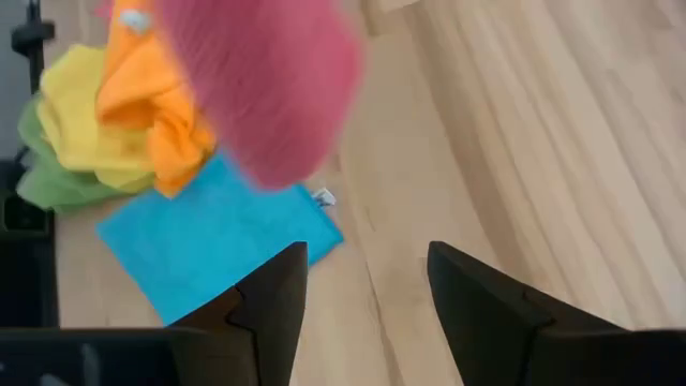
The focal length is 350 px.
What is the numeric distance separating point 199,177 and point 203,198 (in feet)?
0.075

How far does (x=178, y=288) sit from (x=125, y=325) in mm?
67

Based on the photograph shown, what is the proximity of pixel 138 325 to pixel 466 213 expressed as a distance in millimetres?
342

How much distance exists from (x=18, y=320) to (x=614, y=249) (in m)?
0.592

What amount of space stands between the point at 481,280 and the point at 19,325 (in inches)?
19.04

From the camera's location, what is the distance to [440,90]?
359 mm

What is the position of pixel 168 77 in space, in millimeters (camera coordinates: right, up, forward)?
(-159, 107, 318)

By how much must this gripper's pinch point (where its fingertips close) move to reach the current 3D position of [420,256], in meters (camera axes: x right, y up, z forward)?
(0.062, -0.040, 0.216)

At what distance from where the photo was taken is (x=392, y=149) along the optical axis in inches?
13.86

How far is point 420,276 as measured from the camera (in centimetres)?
32.2

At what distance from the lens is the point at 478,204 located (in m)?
0.329

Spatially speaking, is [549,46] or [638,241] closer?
[638,241]

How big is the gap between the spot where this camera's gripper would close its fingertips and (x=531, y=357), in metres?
0.055

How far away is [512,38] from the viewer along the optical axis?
0.360m

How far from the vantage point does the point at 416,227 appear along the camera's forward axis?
33.2 cm

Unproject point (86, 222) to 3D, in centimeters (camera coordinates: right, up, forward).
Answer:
(-28.4, -3.1, 38.3)

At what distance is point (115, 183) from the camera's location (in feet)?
1.157

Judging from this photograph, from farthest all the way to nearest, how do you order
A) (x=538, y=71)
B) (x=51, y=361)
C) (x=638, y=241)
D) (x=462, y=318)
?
(x=538, y=71), (x=638, y=241), (x=462, y=318), (x=51, y=361)

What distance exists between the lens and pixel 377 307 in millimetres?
321

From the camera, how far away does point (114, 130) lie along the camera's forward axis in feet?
1.137

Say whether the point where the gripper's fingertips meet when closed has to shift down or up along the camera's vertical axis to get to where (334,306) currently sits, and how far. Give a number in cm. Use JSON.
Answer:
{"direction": "down", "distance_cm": 8.6}

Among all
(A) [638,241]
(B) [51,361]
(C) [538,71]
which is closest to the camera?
(B) [51,361]

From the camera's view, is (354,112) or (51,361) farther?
(354,112)

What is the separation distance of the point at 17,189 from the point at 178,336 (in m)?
0.462

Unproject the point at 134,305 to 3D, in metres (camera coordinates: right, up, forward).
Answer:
(-0.212, -0.113, 0.353)

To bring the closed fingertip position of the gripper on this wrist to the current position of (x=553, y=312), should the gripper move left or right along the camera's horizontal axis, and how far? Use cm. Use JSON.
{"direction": "right", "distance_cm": 2.9}
